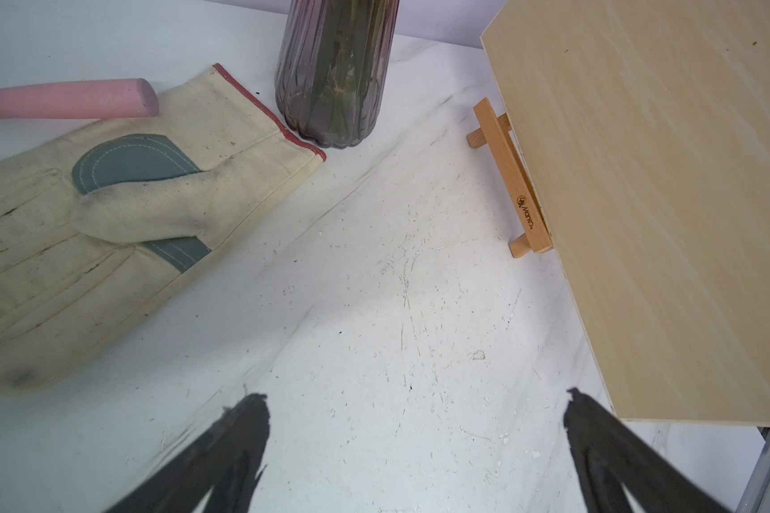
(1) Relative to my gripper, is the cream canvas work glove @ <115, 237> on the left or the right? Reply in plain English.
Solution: For alignment with the cream canvas work glove @ <115, 237>, the direction of travel is left.
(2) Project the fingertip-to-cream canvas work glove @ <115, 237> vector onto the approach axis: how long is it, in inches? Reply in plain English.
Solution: The cream canvas work glove @ <115, 237> lies ahead of the gripper tips, along the gripper axis, by 4.6 in.
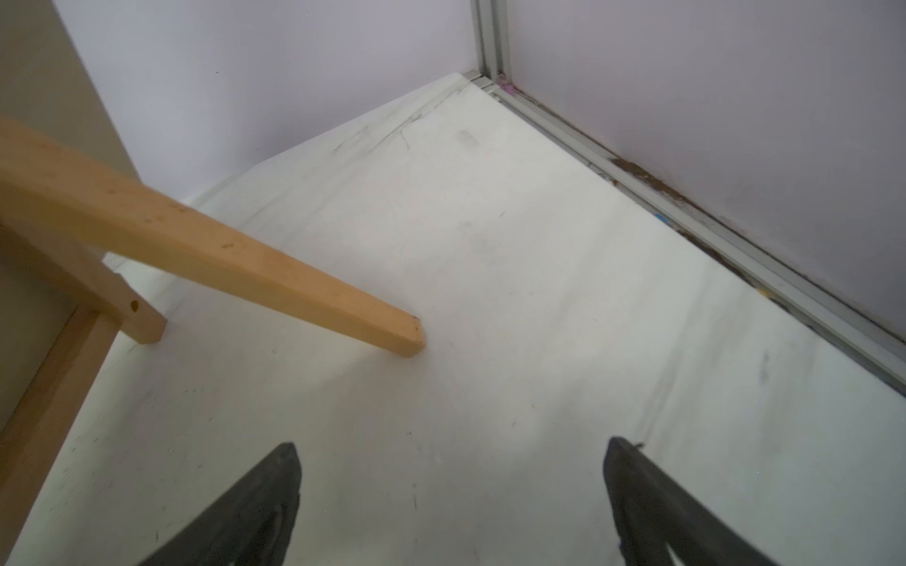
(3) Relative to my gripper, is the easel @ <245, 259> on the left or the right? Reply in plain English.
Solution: For alignment with the easel @ <245, 259>, the direction of travel is left.
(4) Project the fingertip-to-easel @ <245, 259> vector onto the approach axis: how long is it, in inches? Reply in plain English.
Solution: The easel @ <245, 259> lies ahead of the gripper tips, along the gripper axis, by 1.6 in.
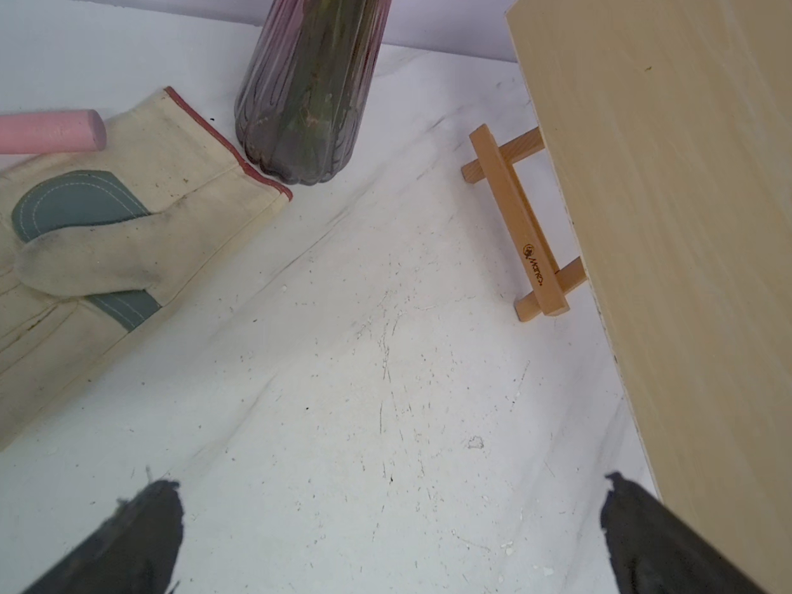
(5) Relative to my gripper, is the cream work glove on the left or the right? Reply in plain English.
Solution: For alignment with the cream work glove, the direction of travel is left.
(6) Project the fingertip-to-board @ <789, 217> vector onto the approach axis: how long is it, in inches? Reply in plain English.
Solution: The board lies ahead of the gripper tips, along the gripper axis, by 5.6 in.
